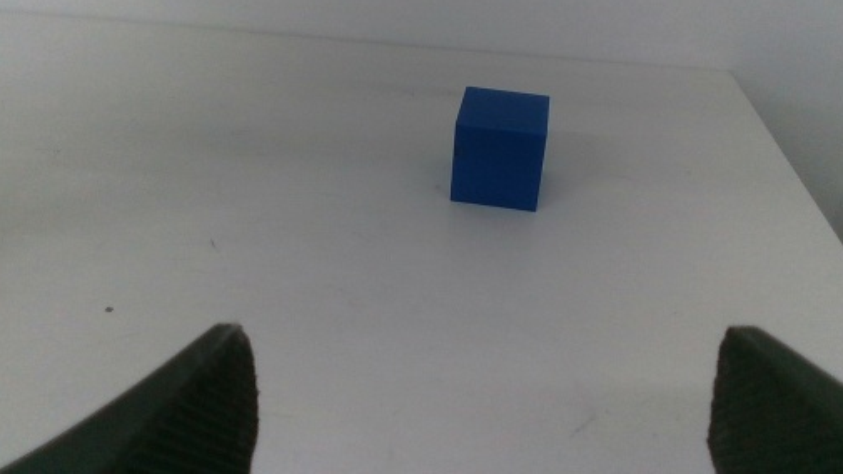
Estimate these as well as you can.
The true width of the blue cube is 1.9 inches.
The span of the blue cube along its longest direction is 2.8 inches.
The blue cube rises 2.0 inches from the table.
